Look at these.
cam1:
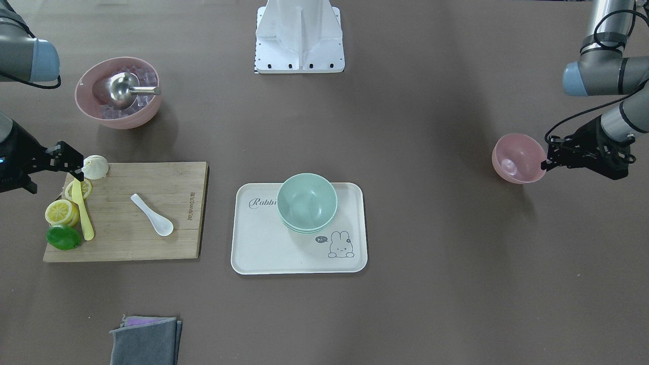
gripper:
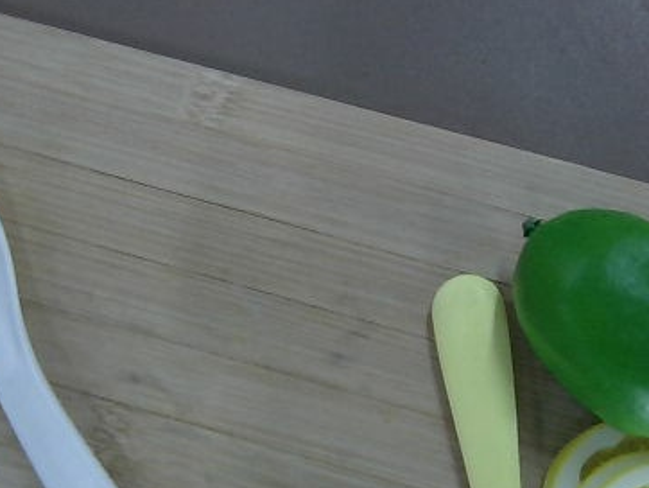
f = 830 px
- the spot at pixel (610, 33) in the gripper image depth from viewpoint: 27 cm
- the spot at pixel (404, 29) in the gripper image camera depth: 28 cm
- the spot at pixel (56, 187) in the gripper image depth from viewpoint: 27 cm
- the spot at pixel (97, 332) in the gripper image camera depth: 27 cm
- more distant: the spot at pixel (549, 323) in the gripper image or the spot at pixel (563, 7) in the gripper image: the spot at pixel (563, 7) in the gripper image
